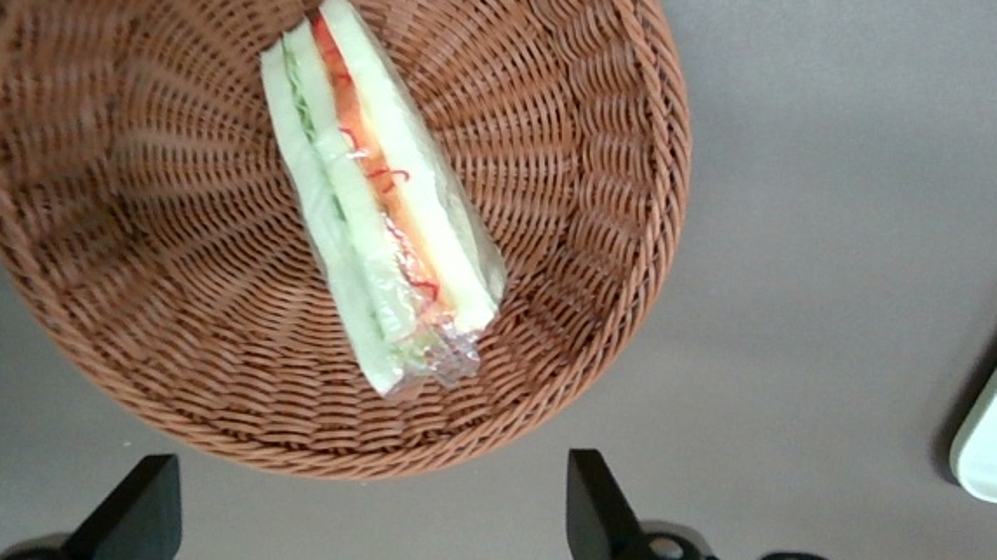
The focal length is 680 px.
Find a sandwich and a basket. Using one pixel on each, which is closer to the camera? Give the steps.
Sandwich: pixel (376, 211), depth ~ 23.7 cm
Basket: pixel (100, 296), depth ~ 30.7 cm
Comparison: 23.7 < 30.7
Answer: sandwich
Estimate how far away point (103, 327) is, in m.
0.30
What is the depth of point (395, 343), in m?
0.22
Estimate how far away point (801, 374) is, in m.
0.39
